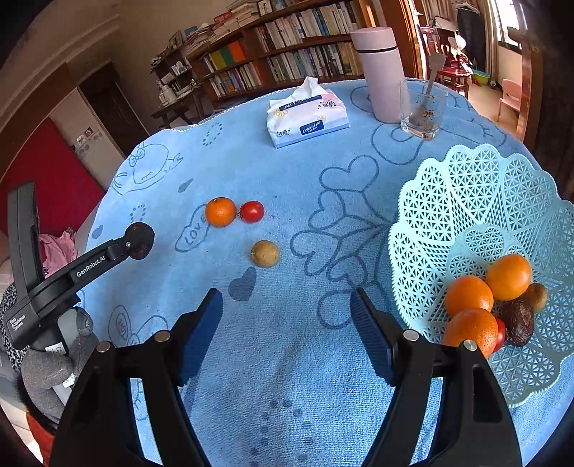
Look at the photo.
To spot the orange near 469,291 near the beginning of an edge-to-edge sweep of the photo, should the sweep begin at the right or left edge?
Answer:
right
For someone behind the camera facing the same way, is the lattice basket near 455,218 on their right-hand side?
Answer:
yes
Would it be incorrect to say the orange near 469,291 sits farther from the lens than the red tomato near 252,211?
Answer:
yes
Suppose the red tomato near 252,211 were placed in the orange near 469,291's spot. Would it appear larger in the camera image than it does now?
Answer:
yes
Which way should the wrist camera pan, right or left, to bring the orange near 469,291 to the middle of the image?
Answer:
right
